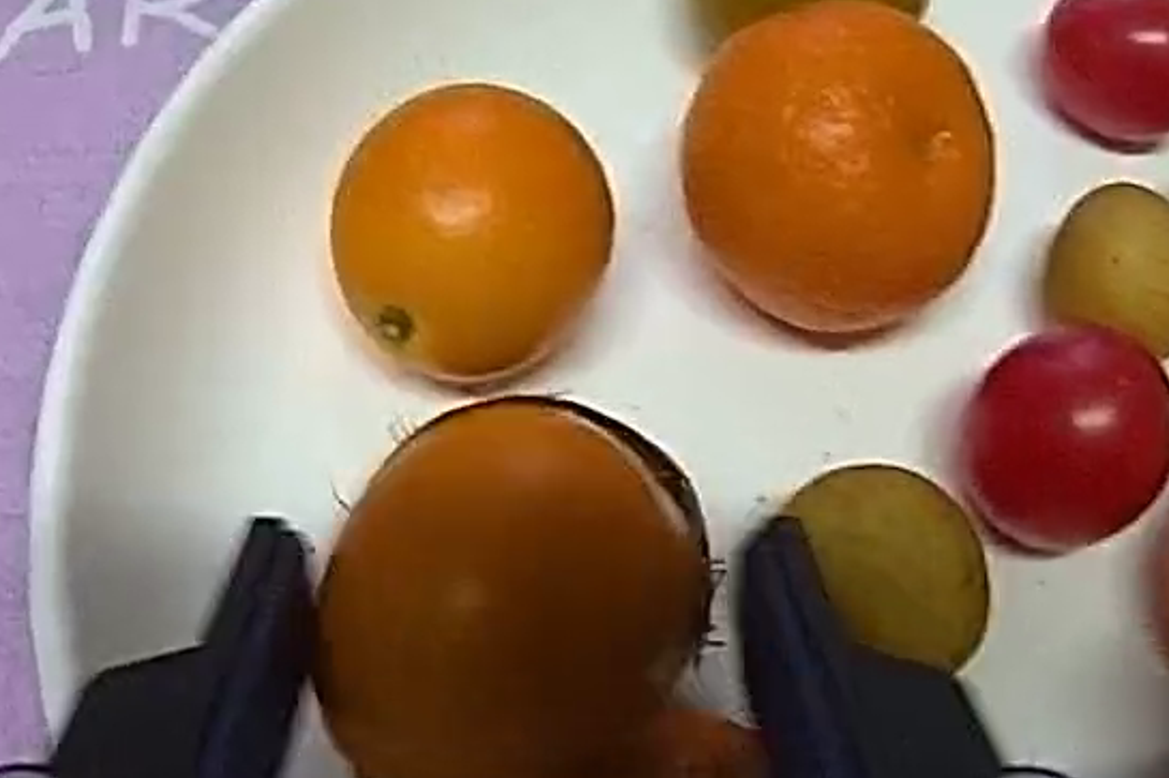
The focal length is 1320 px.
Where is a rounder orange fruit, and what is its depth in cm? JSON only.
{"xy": [831, 133], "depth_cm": 16.5}
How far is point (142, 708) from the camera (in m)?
0.091
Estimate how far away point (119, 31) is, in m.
0.215
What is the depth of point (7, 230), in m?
0.194
